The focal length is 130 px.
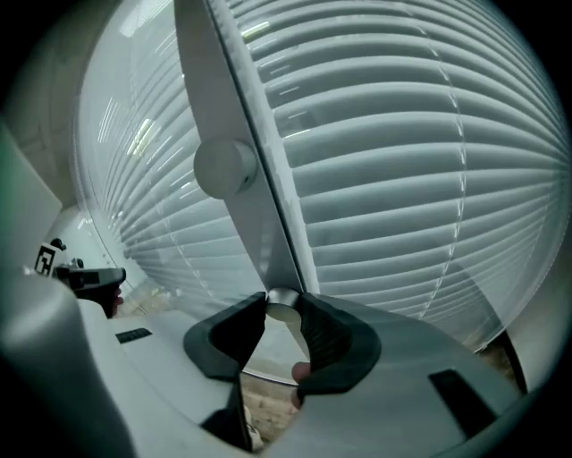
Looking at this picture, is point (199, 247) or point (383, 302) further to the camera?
point (199, 247)

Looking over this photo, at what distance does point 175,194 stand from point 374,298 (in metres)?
0.25

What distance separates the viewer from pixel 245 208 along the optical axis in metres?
0.09

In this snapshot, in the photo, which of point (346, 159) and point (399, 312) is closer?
point (346, 159)

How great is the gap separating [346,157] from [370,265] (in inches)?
3.47

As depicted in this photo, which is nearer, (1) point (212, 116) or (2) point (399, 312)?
(1) point (212, 116)

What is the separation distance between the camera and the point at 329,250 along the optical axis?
10.6 cm

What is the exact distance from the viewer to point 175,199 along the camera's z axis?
13.5cm

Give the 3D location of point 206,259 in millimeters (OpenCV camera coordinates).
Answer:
(-103, 44, 163)

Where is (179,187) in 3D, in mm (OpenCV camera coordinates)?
(-118, -45, 126)

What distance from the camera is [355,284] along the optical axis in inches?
4.55

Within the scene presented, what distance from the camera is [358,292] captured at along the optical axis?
0.12 m

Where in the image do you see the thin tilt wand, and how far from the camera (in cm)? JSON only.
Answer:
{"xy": [282, 304], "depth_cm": 9.7}

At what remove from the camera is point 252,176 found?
0.253 feet

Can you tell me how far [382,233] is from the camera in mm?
86

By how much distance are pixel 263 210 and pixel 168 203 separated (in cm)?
14.6

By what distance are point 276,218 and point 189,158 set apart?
10.8 centimetres

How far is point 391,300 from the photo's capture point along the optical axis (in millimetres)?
110

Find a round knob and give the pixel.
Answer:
[223, 166]
